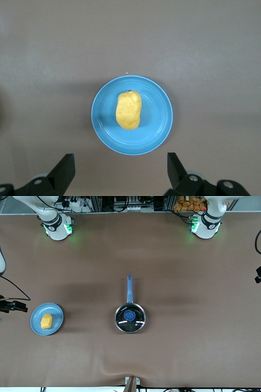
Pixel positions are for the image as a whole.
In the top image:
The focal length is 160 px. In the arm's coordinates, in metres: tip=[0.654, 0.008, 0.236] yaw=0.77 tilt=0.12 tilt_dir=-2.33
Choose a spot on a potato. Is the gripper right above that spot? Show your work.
Potato: at (128, 110)
Where the gripper would land: (135, 115)
Gap right in the picture ~ -0.016 m
Gap up in the picture ~ 0.011 m
Picture right, in the arm's axes = (cos(yaw), sin(yaw)) = (cos(0.77), sin(0.77)) = (0.718, 0.696)
Picture up, in the arm's axes = (-sin(yaw), cos(yaw)) = (-0.696, 0.718)
Move = gap right * picture right + gap up * picture up = -0.016 * (0.718, 0.696) + 0.011 * (-0.696, 0.718) = (-0.019, -0.003) m
New position = tip + move = (0.654, 0.008) + (-0.019, -0.003) = (0.635, 0.005) m
Length of the move = sqrt((-0.019)**2 + (-0.003)**2) = 0.019 m
Lined up (within 0.02 m)? 0.019 < 0.02, so yes
